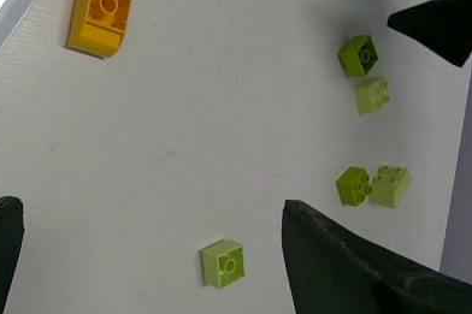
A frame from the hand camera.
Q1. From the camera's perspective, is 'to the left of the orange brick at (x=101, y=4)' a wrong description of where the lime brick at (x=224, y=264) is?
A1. yes

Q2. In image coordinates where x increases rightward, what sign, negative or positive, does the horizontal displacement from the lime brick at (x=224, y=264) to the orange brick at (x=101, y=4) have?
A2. negative

